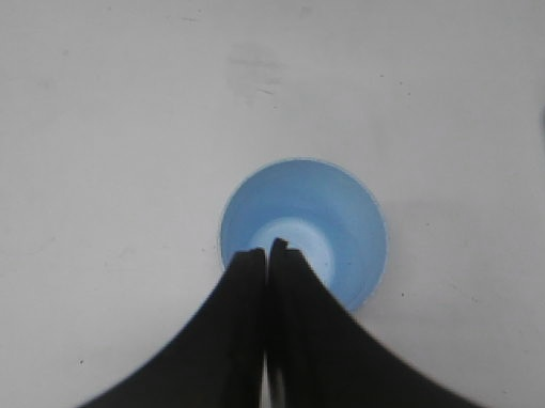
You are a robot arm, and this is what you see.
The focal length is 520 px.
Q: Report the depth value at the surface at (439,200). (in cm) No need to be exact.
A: 33
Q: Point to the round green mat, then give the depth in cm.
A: Not found.
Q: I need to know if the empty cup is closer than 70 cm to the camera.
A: Yes.
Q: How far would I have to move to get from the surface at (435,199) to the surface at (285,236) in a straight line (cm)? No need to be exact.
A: 10
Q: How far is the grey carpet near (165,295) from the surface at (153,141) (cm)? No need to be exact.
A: Not in this picture.
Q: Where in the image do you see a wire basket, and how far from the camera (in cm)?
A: Wire basket not found.
